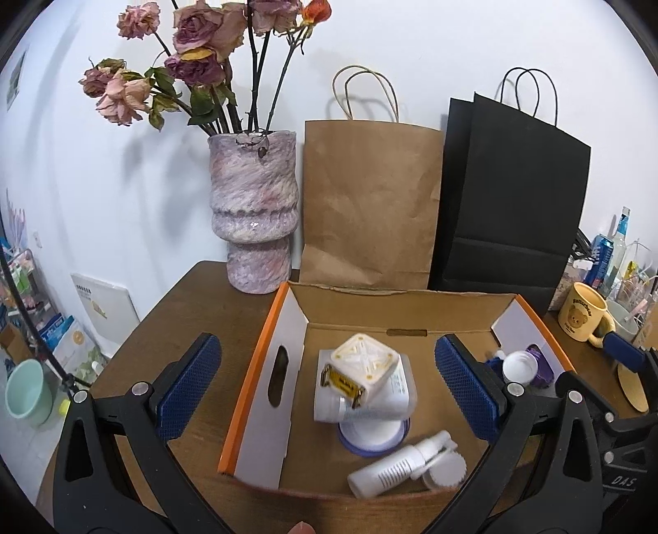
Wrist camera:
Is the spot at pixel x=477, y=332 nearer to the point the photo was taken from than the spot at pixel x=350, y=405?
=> Nope.
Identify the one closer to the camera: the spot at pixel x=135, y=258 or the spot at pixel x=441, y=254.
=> The spot at pixel x=441, y=254.
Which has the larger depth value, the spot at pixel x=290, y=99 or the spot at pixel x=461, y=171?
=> The spot at pixel x=290, y=99.
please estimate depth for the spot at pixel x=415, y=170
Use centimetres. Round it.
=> 32 centimeters.
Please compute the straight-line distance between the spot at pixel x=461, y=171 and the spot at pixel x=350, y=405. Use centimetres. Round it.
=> 29 centimeters.
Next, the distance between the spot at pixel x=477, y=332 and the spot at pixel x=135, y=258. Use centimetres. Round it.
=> 76 centimeters.
